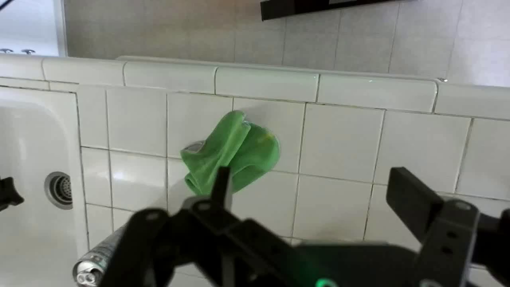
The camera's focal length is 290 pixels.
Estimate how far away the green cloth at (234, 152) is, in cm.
47.9
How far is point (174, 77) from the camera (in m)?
0.470
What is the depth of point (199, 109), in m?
0.473
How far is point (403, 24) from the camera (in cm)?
122.9
